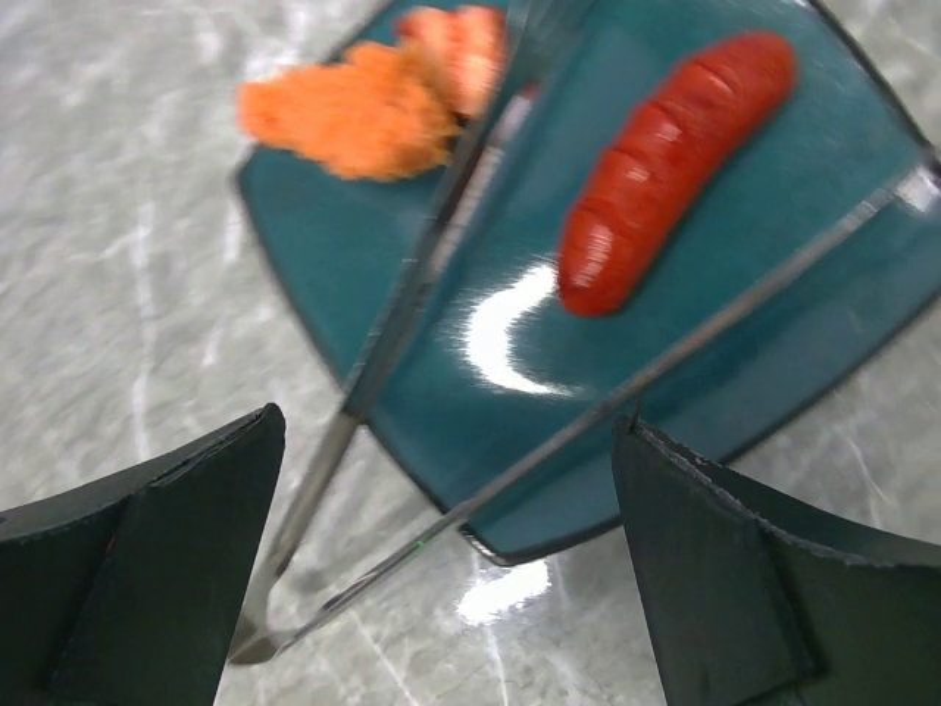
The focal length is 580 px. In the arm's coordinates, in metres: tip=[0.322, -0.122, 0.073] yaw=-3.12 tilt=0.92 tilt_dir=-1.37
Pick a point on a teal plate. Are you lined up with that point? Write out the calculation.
Teal plate: at (497, 368)
Where the gripper would land if lowered vertically: (481, 412)
Error right in the image ~ 0.005 m
Error up in the image ~ 0.015 m
Image right, in the arm's axes = (cos(yaw), sin(yaw)) = (cos(-3.12), sin(-3.12)) = (-1.000, -0.022)
Image up, in the arm's axes = (-sin(yaw), cos(yaw)) = (0.022, -1.000)
Move = error right * image right + error up * image up = 0.005 * (-1.000, -0.022) + 0.015 * (0.022, -1.000) = (-0.005, -0.015) m
New position = tip + move = (0.322, -0.122) + (-0.005, -0.015) = (0.317, -0.137) m
Distance to move = sqrt((-0.005)**2 + (-0.015)**2) = 0.016 m
Lined up (within 0.02 m)? 0.016 < 0.02, so yes
